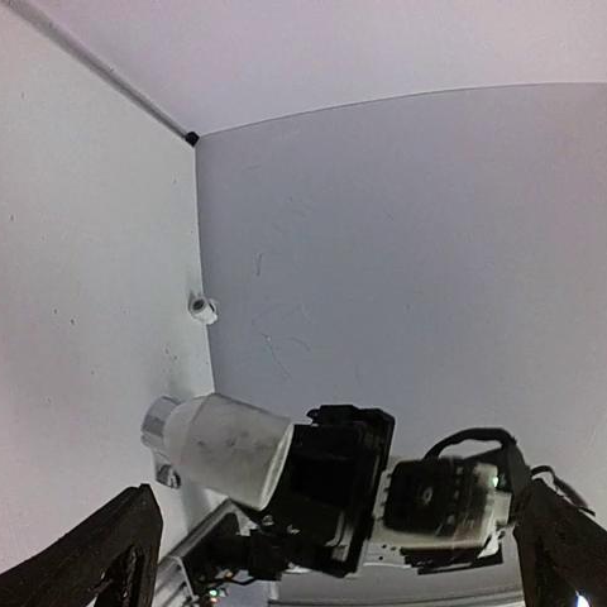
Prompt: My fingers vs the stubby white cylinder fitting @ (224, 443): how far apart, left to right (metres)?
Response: Left: 0.041 m.

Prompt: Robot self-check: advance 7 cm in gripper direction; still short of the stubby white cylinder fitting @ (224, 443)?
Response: No.

